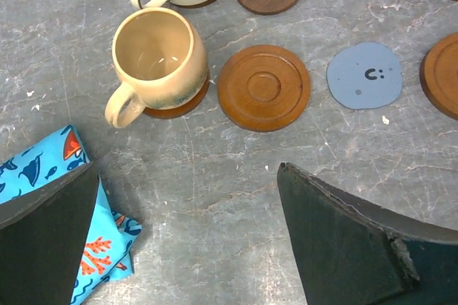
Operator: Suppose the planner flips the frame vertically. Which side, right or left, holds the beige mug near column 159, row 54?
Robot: left
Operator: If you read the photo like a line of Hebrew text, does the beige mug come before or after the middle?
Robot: after
